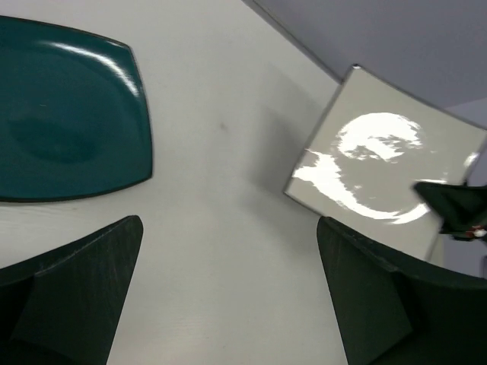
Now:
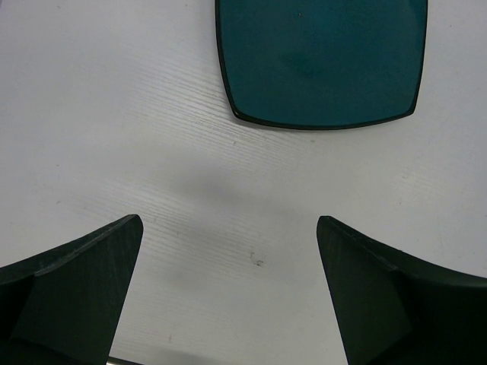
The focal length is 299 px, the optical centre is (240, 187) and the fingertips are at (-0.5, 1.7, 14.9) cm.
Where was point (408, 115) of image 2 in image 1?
[147, 179]
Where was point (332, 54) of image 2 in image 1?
[76, 137]
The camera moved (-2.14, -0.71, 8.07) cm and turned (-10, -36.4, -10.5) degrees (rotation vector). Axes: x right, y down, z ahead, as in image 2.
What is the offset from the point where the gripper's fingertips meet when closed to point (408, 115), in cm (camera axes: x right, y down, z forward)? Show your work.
In image 1: (147, 179)
Lens distortion: small
Without the rotation = (147, 179) rotated by (10, 36.4, 10.5) degrees = (352, 125)
Shift in x = 352 - 408 = -56 px
Pixels from centre = 352 - 240 = 112 px
Depth = (focal length * move right - pixels from centre * move ahead) / shift = (299 * (-2.14) - 112 * 8.07) / (-56) = (-639.86 - 903.84) / (-56) = -1543.7 / (-56) = 27.6 cm
Right of the camera ≈ 15.8 cm
Down from the camera ≈ -6.7 cm
From the fingertips = (right, down, depth) - fingertips = (15.8, -6.7, 27.6) - (-0.5, 1.7, 14.9) = (16.3, -8.4, 12.7) cm
Is that point where the fingertips would close? no
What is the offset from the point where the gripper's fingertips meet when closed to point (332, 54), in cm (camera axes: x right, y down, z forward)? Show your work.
In image 1: (76, 137)
Lens distortion: small, but there's too little parallax to triangulate reliably
Estimated depth ≈ 25.9 cm
Right of the camera ≈ 8.1 cm
Down from the camera ≈ -11.7 cm
From the fingertips = (right, down, depth) - fingertips = (8.1, -11.7, 25.9) - (-0.5, 1.7, 14.9) = (8.6, -13.4, 11.0) cm
Is that point where the fingertips would close? no
